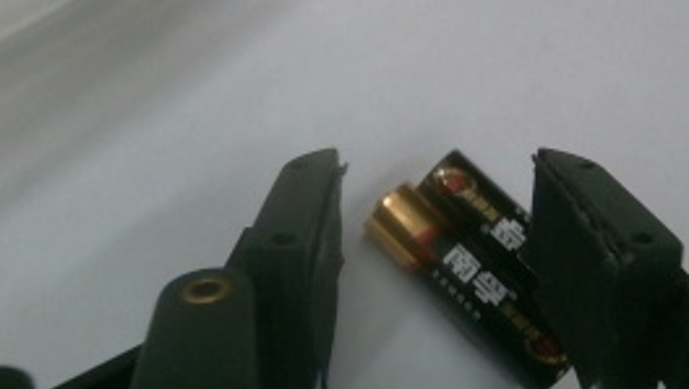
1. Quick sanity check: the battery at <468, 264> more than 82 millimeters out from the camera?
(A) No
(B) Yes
B
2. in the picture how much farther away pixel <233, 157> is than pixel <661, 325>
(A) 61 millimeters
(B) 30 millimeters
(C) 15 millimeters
A
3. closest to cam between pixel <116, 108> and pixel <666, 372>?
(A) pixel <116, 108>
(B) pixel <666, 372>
B
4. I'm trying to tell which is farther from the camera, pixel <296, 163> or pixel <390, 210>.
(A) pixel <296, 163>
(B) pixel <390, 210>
B
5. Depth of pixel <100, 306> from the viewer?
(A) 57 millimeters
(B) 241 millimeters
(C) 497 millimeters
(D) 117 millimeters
D
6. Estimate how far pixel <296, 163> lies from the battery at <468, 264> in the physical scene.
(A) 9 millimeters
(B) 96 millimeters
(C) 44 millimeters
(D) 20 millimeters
C
